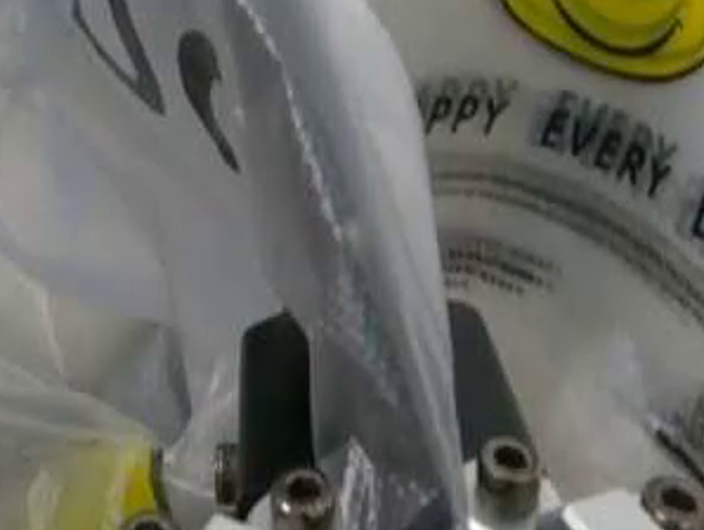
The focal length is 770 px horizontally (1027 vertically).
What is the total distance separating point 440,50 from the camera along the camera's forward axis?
0.356 meters

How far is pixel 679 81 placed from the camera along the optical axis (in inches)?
12.83

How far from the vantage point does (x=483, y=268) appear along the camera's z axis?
0.402 metres

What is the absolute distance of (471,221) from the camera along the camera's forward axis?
0.395 metres

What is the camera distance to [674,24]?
32.5cm

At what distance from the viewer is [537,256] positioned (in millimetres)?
391

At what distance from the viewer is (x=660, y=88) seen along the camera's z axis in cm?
33.4

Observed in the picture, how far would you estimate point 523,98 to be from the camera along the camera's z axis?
37.3 cm
